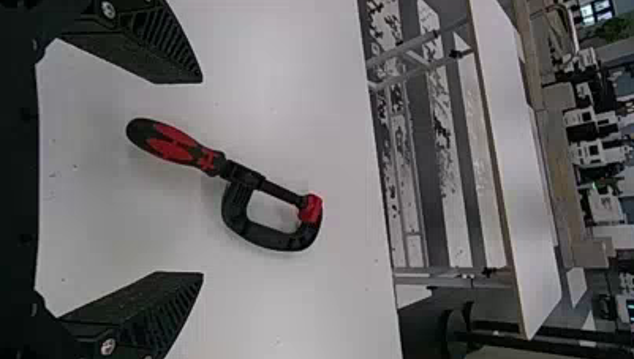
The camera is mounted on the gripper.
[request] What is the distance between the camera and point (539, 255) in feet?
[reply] 3.8 feet
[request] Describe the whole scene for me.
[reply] A black and red C-shaped clamp with a screwdriver-style handle lies on a white tabletop, with two black ribbed gripper fingers at the left edge. Off to the right, the view looks sideways past the table edge to a metal frame, another white-topped table and a cluttered work area in the background.
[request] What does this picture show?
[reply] It shows a wrist-camera view of an open black gripper facing a red and black hand clamp on a white table, with a workspace behind.
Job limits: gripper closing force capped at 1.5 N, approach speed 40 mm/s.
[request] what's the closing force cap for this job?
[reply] The closing force is capped at 1.5 N.
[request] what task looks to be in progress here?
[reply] The gripper looks to be open and lined up to pick up the tool on the table.
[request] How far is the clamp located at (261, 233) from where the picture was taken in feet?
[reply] 1.1 feet
